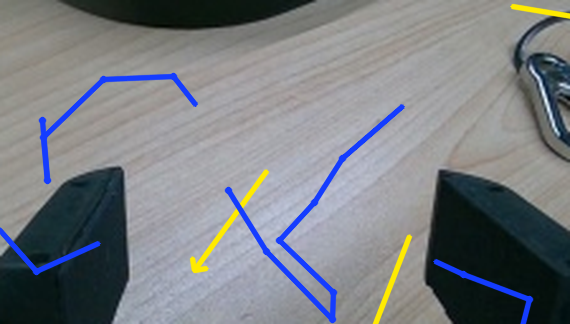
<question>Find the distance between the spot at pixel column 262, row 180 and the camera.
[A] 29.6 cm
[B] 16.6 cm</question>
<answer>[B]</answer>
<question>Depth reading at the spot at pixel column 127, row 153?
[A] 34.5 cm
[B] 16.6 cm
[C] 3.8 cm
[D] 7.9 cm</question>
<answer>[B]</answer>
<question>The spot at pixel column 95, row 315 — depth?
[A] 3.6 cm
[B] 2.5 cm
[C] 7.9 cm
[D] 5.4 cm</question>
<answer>[C]</answer>
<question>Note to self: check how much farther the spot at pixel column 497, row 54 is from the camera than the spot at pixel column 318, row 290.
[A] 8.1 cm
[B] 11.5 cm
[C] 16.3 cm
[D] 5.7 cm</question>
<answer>[A]</answer>
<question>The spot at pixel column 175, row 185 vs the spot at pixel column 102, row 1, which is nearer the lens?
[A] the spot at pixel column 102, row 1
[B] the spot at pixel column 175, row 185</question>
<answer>[B]</answer>
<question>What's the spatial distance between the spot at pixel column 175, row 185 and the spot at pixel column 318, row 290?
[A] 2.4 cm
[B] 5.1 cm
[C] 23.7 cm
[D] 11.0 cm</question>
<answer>[B]</answer>
